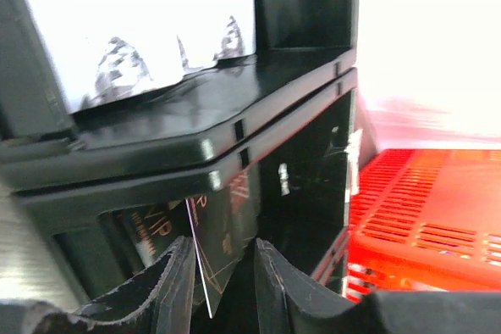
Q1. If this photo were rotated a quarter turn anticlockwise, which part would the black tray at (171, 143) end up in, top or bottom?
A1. Bottom.

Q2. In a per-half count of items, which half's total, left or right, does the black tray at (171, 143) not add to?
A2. Right.

